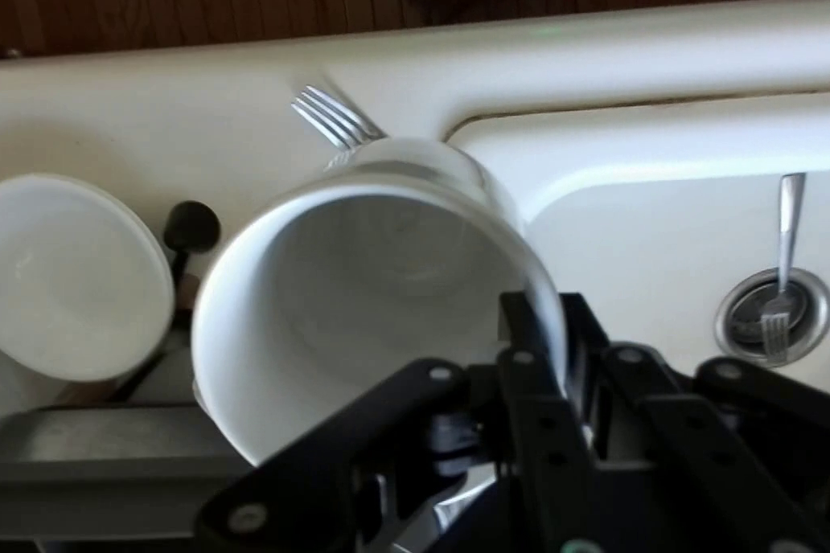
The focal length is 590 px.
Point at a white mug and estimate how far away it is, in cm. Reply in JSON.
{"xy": [352, 286], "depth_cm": 25.3}
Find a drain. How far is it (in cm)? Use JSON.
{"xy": [738, 318], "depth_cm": 60.8}
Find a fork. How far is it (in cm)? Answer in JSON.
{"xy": [777, 309], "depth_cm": 60.4}
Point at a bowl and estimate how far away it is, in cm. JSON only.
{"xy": [59, 262], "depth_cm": 38.4}
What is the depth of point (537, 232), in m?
0.555
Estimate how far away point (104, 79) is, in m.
0.361
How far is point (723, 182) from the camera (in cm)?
54.4
